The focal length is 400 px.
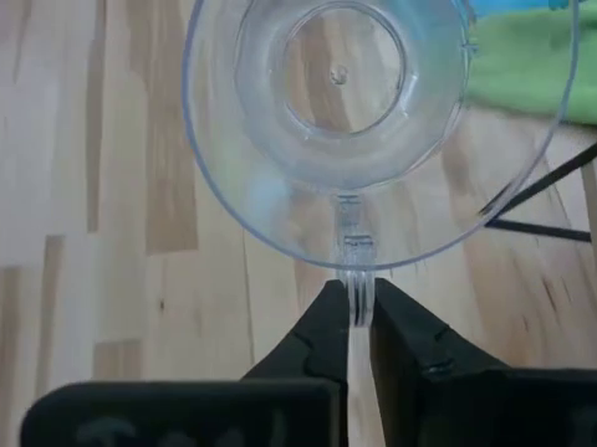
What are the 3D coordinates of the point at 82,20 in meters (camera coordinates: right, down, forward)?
(-0.243, -0.229, 0.462)

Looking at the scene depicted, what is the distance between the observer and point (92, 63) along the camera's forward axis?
1.452 ft

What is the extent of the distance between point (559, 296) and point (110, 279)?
1.432ft

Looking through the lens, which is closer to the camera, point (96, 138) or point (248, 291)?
point (248, 291)

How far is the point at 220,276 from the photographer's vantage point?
0.38 meters

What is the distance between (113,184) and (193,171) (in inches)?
3.00

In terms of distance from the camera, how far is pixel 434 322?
77 mm

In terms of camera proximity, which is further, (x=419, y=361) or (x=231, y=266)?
(x=231, y=266)

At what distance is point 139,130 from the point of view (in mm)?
420

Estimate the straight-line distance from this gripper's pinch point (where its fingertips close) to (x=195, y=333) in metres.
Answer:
0.28

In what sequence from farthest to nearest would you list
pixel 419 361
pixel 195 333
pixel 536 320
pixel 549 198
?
pixel 549 198, pixel 536 320, pixel 195 333, pixel 419 361

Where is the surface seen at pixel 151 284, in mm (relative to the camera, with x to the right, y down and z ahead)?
(-133, 56, 368)

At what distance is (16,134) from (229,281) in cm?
25.9

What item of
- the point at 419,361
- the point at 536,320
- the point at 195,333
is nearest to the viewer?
the point at 419,361

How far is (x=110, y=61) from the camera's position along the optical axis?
0.45m

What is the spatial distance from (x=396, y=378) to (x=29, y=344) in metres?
0.37

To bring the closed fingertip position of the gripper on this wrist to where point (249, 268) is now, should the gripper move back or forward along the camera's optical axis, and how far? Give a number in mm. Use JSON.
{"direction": "forward", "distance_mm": 273}

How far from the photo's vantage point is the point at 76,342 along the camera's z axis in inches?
13.64

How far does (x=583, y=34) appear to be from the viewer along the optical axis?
0.49 meters

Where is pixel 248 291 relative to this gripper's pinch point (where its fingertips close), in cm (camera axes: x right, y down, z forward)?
(-6.0, 4.3, 26.6)

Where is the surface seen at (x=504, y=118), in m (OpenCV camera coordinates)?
(0.236, -0.120, 0.454)

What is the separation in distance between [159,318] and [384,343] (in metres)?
0.32

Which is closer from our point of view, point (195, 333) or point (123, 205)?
point (195, 333)

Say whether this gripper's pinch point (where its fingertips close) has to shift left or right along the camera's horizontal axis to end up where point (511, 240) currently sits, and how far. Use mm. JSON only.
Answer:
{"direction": "right", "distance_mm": 210}

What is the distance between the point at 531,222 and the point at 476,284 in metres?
0.10

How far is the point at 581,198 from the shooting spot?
17.39 inches

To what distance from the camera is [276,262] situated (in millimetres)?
386
